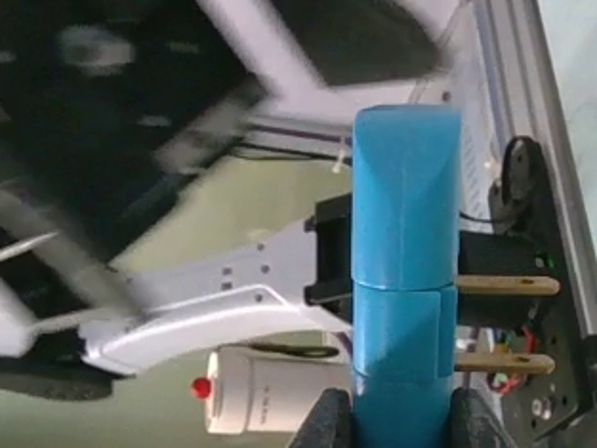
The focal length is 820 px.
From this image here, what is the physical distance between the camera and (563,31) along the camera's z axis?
0.55 metres

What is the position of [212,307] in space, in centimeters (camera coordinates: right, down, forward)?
(-5.1, 5.2, 51.3)

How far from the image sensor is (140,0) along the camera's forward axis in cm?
25.4

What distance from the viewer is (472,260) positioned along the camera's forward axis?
50.2 centimetres

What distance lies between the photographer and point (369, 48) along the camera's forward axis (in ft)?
0.77

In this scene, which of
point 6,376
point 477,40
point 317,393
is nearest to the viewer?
point 6,376

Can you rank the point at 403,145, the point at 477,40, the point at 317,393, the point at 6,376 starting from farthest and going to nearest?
the point at 317,393 > the point at 477,40 > the point at 6,376 > the point at 403,145

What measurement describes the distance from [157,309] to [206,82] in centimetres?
28.9

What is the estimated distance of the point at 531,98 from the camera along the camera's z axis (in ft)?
1.90

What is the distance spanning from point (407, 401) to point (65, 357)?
0.49 meters

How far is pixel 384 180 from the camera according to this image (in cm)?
12.0

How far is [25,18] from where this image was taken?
9.67 inches

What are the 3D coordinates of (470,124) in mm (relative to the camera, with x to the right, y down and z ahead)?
(143, -82, 678)

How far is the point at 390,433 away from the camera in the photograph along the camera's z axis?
124 millimetres

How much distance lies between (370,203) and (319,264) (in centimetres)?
36.2

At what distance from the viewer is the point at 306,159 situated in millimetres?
894

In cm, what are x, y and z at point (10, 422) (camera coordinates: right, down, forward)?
(-74.6, 52.4, 221.9)

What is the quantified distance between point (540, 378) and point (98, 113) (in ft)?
1.14

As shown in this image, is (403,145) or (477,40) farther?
(477,40)

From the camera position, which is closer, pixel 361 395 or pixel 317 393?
pixel 361 395

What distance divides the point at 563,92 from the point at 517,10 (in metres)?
0.11

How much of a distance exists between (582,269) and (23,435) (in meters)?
2.04
